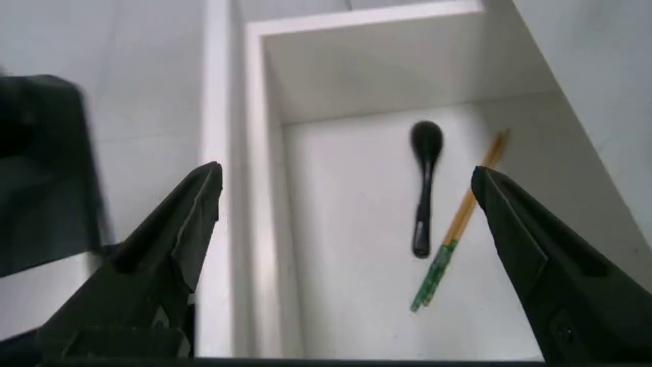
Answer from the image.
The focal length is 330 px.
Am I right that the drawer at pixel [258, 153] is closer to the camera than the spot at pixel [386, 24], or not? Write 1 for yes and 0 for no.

1

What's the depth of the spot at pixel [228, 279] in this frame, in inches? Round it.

About 7 inches

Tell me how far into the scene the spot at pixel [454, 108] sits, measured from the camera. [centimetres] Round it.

About 41 centimetres

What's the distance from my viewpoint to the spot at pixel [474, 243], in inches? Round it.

About 14 inches

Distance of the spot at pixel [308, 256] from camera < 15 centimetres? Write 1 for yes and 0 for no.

0

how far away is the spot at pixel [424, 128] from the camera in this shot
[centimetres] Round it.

About 39 centimetres

